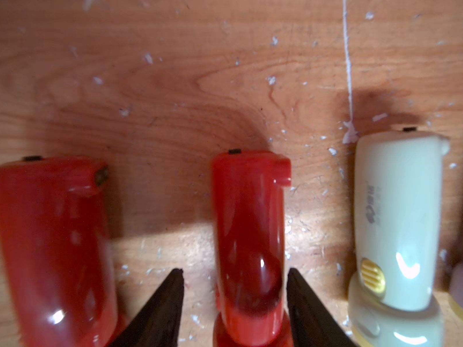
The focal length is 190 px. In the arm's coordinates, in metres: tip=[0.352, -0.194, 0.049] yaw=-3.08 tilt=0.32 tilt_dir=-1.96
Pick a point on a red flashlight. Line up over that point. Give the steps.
Red flashlight: at (248, 228)
Going straight down, the gripper lands at: (233, 277)
Offset right in the picture ≈ 0.006 m
Offset up in the picture ≈ 0.028 m
Picture right, in the arm's axes = (cos(yaw), sin(yaw)) = (cos(-3.08), sin(-3.08)) = (-0.998, -0.062)
Picture up, in the arm's axes = (-sin(yaw), cos(yaw)) = (0.062, -0.998)
Move = offset right * picture right + offset up * picture up = 0.006 * (-0.998, -0.062) + 0.028 * (0.062, -0.998) = (-0.004, -0.028) m
New position = tip + move = (0.352, -0.194) + (-0.004, -0.028) = (0.348, -0.222) m
Distance to move = sqrt((-0.004)^2 + (-0.028)^2) = 0.028 m
Lined up already (within 0.02 m)? 0.028 >= 0.02, so no
